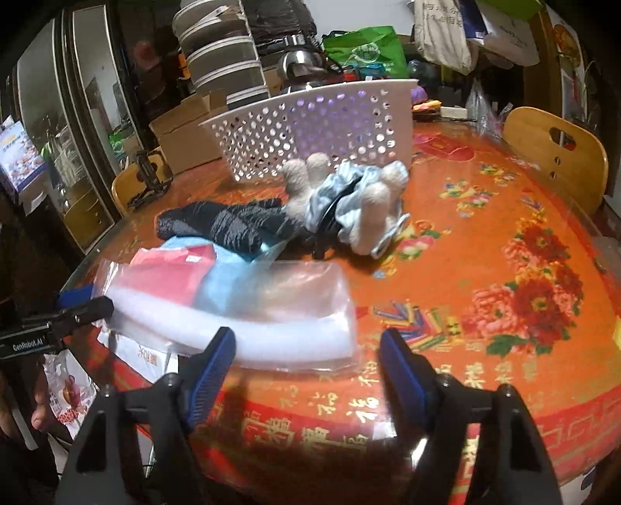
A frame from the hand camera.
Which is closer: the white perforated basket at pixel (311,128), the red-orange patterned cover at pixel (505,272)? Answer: The red-orange patterned cover.
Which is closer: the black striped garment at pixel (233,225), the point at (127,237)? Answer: The black striped garment at pixel (233,225).
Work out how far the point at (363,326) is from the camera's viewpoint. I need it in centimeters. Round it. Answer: 14 cm.
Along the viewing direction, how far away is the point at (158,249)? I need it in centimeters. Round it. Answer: 21 cm.
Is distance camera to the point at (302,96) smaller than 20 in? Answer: Yes.
